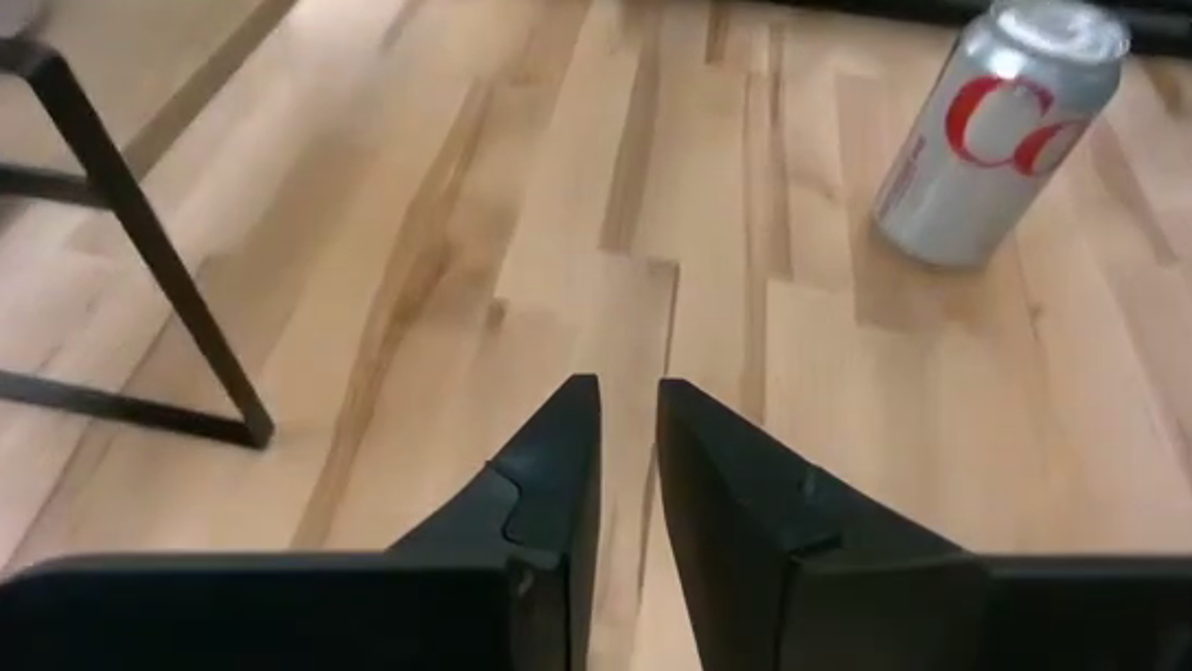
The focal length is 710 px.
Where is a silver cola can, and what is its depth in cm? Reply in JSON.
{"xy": [1028, 80], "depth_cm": 28.5}
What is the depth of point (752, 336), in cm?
33.6
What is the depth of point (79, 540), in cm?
26.0
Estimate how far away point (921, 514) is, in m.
0.28
